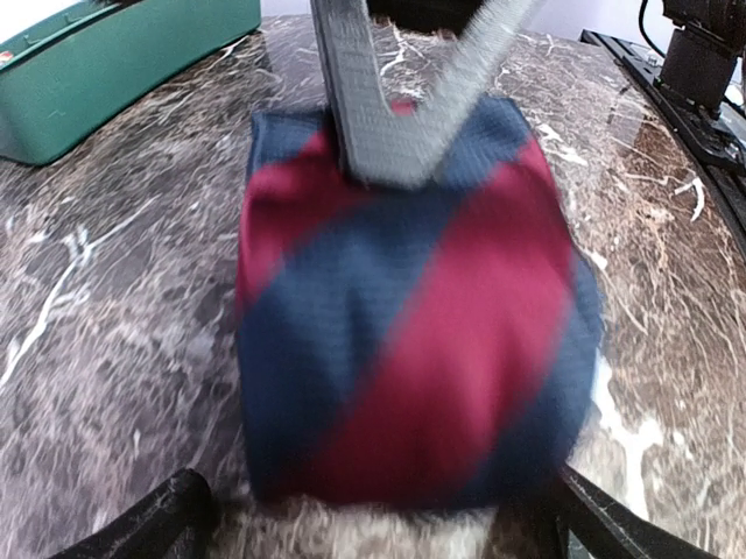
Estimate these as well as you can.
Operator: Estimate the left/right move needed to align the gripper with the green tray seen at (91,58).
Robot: Left 19.1 centimeters
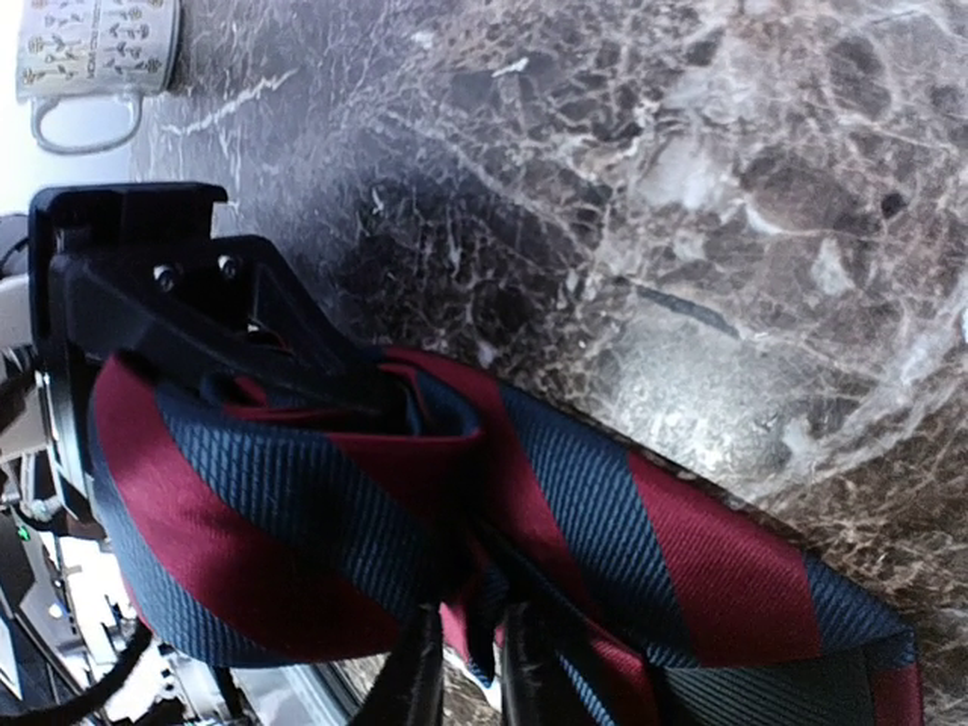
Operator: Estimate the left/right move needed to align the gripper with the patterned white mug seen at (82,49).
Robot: Left 25.6 centimeters
